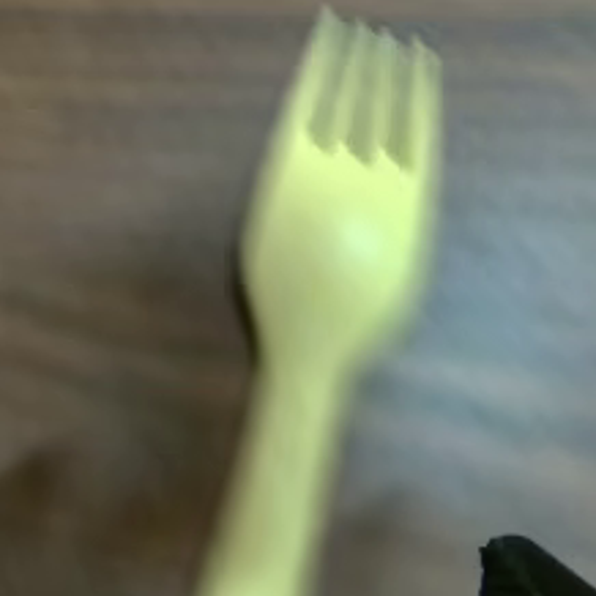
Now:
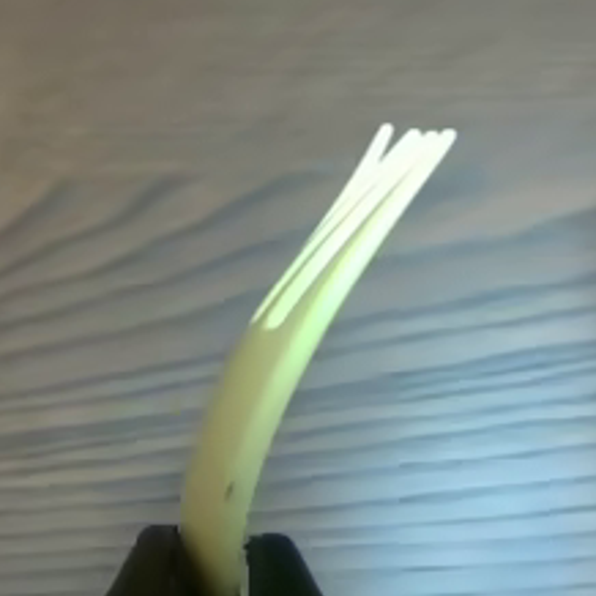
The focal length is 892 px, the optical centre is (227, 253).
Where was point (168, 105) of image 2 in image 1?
out of view
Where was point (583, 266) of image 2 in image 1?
out of view
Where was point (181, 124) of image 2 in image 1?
out of view
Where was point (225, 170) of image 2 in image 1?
out of view
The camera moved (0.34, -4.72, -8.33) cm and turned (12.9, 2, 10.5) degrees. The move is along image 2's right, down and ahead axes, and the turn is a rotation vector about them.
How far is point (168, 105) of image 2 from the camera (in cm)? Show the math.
Same point in image 1: out of view, so can't triangulate
Estimated depth ≈ 27.2 cm
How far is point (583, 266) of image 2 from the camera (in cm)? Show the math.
Same point in image 1: out of view, so can't triangulate
Estimated depth ≈ 24.5 cm
